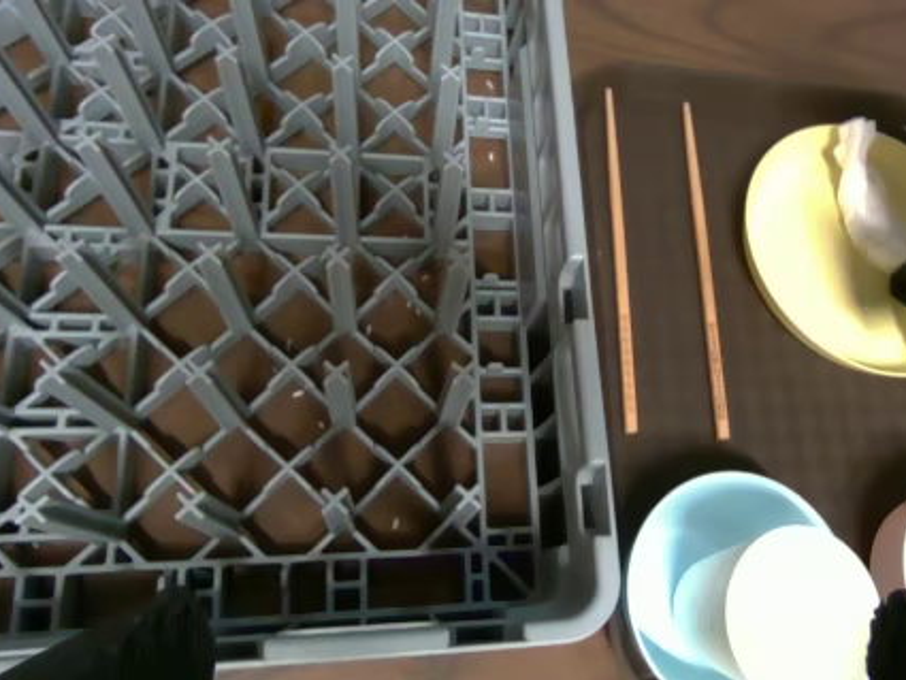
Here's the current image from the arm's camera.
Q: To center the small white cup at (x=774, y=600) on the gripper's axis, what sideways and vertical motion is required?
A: Go 4.1 in to the right and 5.5 in down.
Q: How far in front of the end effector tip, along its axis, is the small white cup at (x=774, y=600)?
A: About 6.1 in along the axis.
